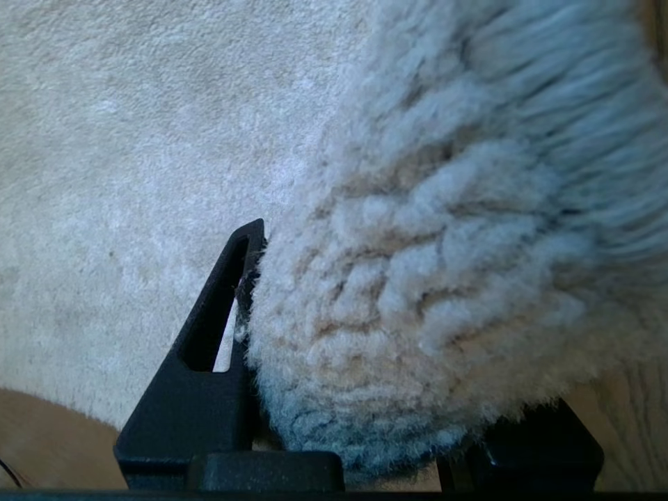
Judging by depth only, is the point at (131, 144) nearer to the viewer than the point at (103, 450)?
yep
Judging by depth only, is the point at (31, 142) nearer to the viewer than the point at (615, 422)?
yep
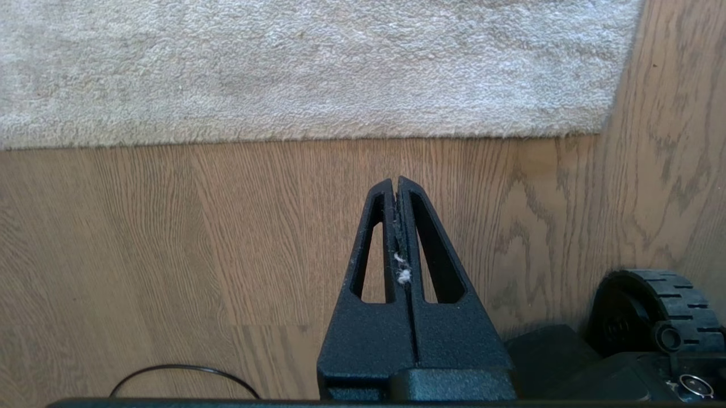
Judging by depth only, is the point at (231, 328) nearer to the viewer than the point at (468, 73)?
nope
